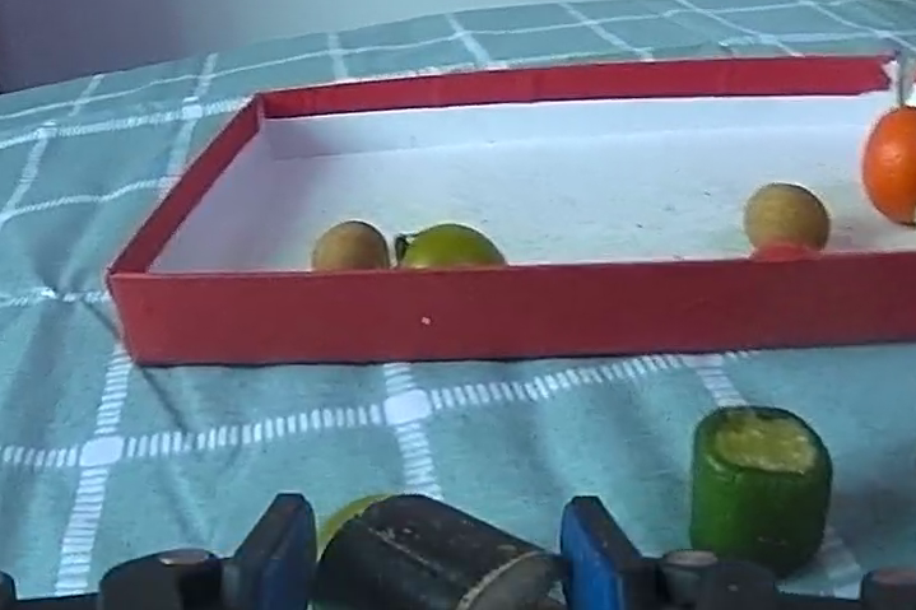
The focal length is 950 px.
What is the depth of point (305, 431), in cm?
26.7
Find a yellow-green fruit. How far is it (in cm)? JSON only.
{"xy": [784, 212], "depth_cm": 31.1}
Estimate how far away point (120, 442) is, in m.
0.267
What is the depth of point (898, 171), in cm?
31.7
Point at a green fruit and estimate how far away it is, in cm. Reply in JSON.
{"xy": [443, 246], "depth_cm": 29.1}
